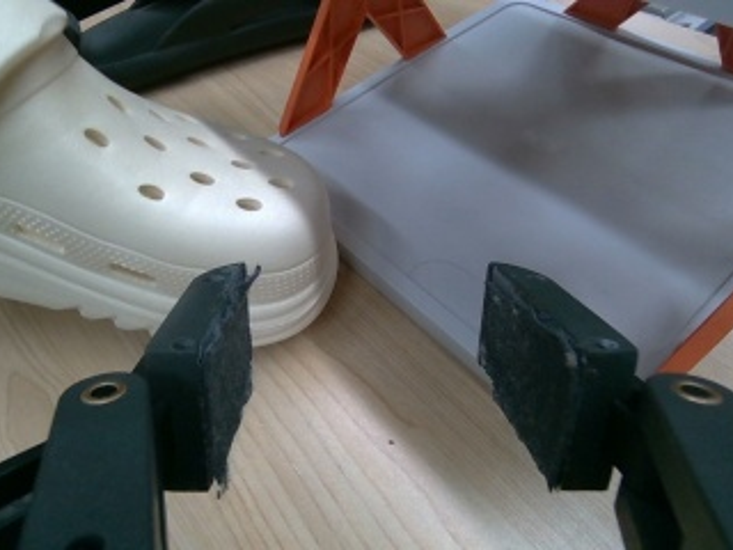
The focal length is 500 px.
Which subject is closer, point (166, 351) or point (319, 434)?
point (166, 351)

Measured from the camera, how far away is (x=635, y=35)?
348mm

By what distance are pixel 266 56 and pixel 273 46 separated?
0.012m

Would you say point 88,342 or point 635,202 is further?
point 635,202

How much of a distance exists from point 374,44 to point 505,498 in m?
0.323

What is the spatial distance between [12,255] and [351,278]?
0.148 meters

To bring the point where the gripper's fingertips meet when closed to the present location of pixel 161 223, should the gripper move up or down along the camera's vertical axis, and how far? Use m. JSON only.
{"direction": "up", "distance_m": 0.026}

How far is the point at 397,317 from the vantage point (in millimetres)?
241

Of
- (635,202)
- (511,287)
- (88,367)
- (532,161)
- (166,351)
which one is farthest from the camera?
(532,161)

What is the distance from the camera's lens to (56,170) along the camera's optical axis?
0.542ft

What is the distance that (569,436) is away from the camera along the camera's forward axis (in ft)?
0.251

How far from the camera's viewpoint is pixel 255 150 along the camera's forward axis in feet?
0.730

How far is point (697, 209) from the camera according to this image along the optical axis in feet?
0.858

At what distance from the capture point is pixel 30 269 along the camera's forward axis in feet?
0.587

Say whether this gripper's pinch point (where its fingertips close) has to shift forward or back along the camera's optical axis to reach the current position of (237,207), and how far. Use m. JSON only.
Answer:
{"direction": "forward", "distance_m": 0.080}

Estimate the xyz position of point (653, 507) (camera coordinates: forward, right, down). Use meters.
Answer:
(0.068, 0.037, 0.030)

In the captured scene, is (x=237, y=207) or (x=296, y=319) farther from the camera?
(x=296, y=319)

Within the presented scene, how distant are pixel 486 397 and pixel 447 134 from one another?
163mm

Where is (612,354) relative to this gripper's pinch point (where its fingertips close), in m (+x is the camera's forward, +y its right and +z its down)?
(-0.041, 0.034, 0.005)

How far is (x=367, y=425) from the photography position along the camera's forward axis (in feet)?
0.693

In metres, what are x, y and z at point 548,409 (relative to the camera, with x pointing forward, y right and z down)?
(0.081, 0.028, 0.021)

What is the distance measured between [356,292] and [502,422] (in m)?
0.090

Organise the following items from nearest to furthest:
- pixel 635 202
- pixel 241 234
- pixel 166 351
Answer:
pixel 166 351, pixel 241 234, pixel 635 202

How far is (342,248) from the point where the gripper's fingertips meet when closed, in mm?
149

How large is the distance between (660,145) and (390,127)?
0.152 meters

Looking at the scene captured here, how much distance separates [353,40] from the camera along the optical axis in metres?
0.300

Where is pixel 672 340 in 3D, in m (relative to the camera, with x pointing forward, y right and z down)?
(0.218, 0.127, 0.027)
